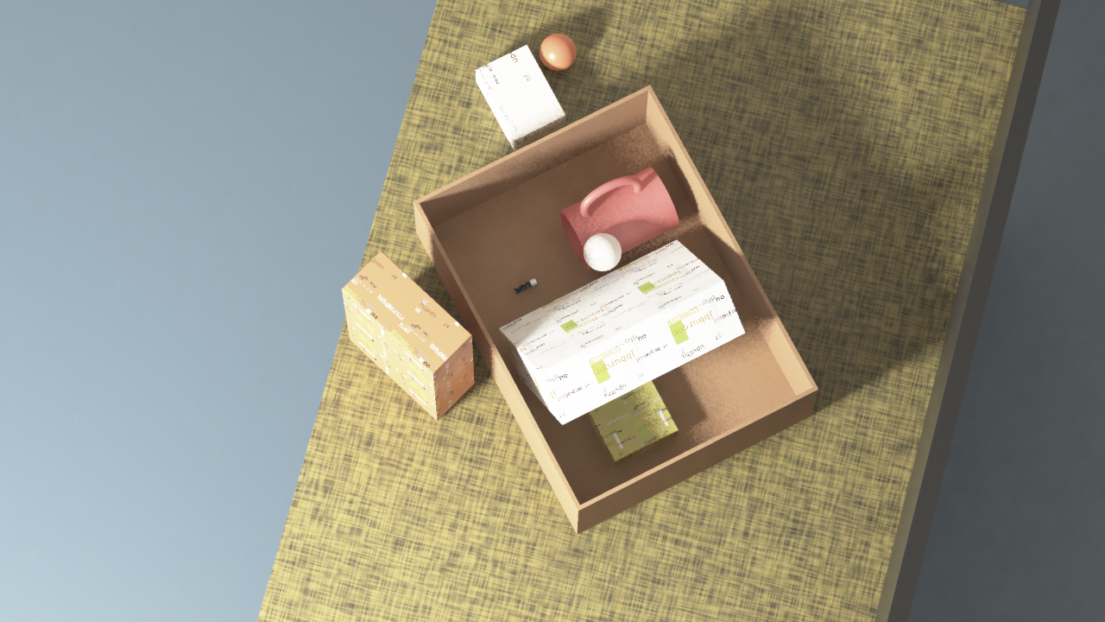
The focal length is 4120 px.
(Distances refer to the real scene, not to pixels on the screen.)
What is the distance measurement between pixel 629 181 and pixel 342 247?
0.978 meters

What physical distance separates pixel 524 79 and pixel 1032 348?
3.514 ft

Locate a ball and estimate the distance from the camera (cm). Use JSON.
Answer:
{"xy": [602, 251], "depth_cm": 462.3}

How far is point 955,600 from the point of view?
5.424m

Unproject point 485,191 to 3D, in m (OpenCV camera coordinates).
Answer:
(-0.076, -0.136, 4.708)

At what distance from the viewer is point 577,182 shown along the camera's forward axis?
15.594 feet

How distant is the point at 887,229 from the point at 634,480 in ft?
1.496

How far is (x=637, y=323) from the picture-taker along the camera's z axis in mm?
4522

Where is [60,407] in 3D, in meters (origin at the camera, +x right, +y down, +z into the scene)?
(-0.654, 0.128, 5.489)

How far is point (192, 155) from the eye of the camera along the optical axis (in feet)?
18.323

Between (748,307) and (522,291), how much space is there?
0.258m

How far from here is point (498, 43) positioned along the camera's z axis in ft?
15.753

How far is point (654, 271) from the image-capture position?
4635 millimetres

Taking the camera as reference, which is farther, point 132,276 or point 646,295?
point 132,276

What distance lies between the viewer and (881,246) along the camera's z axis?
4.737 m

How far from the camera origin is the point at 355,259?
218.36 inches

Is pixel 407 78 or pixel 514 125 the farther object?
pixel 407 78
